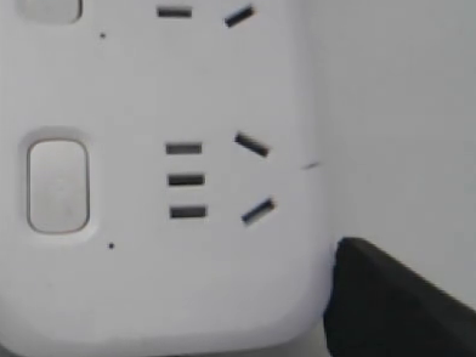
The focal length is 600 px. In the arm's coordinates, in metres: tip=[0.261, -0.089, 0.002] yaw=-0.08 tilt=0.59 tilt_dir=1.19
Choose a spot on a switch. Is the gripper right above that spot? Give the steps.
Switch: pixel (57, 160)
Going straight down, the gripper lands at: (159, 306)
Offset right in the picture ≈ -0.021 m
Offset up in the picture ≈ 0.027 m
Picture right, in the arm's axes = (cos(yaw), sin(yaw)) = (cos(-0.08), sin(-0.08)) = (0.997, -0.080)
Picture up, in the arm's axes = (-sin(yaw), cos(yaw)) = (0.080, 0.997)
Move = offset right × picture right + offset up × picture up = -0.021 × (0.997, -0.080) + 0.027 × (0.080, 0.997) = (-0.019, 0.029) m
Target = tip + move = (0.261, -0.089) + (-0.019, 0.029) = (0.242, -0.060) m
Distance to move = √((-0.019)² + 0.029²) = 0.035 m
Lined up (within 0.02 m)? 0.035 ≥ 0.02, so no
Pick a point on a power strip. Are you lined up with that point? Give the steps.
Power strip: pixel (151, 219)
Going straight down, the gripper lands at: (159, 306)
Offset right in the picture ≈ -0.003 m
Offset up in the picture ≈ 0.016 m
Picture right, in the arm's axes = (cos(yaw), sin(yaw)) = (cos(-0.08), sin(-0.08)) = (0.997, -0.080)
Picture up, in the arm's axes = (-sin(yaw), cos(yaw)) = (0.080, 0.997)
Move = offset right × picture right + offset up × picture up = -0.003 × (0.997, -0.080) + 0.016 × (0.080, 0.997) = (-0.002, 0.016) m
Target = tip + move = (0.261, -0.089) + (-0.002, 0.016) = (0.259, -0.073) m
Distance to move = √((-0.002)² + 0.016²) = 0.016 m
Lined up (within 0.02 m)? 0.016 < 0.02, so yes
